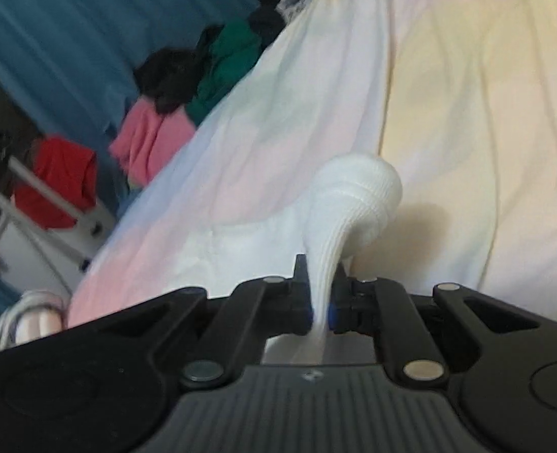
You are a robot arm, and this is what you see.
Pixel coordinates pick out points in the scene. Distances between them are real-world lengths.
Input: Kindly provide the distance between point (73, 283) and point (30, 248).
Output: approx 0.30 m
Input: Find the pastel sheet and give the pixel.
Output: (537, 86)
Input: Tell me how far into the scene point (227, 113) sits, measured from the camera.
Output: It's roughly 0.51 m from the lens.
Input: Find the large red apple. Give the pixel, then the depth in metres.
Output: I'd need a view that shows the large red apple, and this one doesn't.
